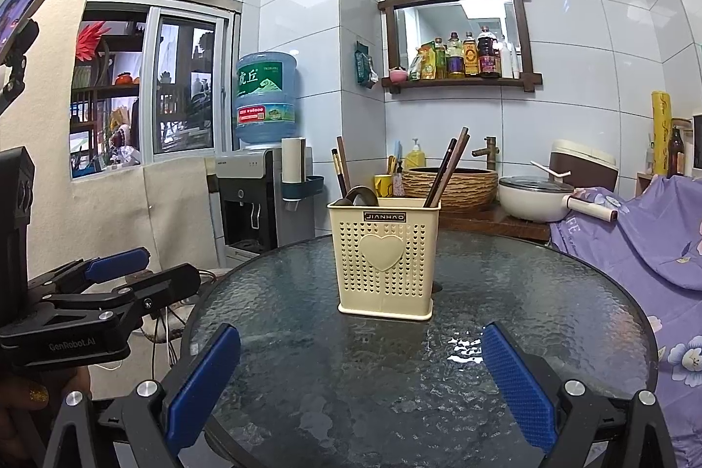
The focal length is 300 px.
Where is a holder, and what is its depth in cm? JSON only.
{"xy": [386, 258], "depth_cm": 38.5}
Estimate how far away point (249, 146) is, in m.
1.17
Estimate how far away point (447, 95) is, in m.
1.28
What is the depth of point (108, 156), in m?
0.88
